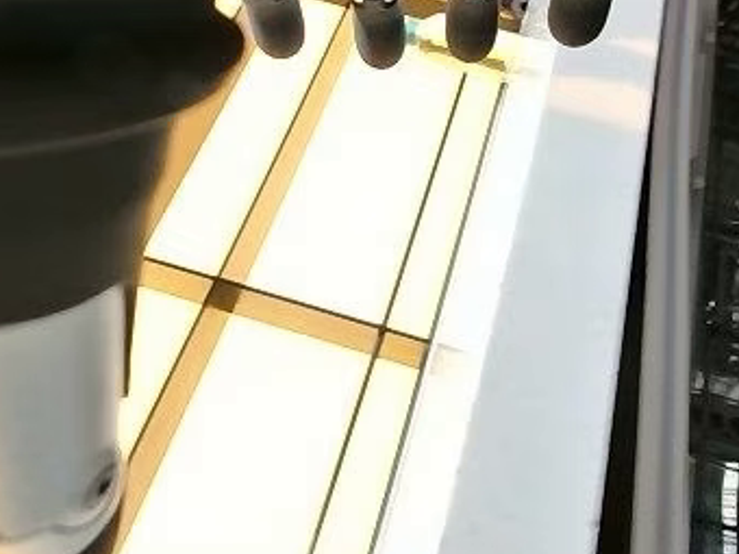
What is the direct line distance between pixel [635, 40] and pixel [498, 522]? Give it in cm.
=> 18.3
From this vantage point, how far off is pixel [344, 316]? Give it in cm.
=> 77.5
Next, the distance between pixel [103, 220] and pixel [590, 320]. Give it in cm.
=> 15.7
At what distance from the camera does pixel [211, 313] appear? Give it in cm.
=> 78.4
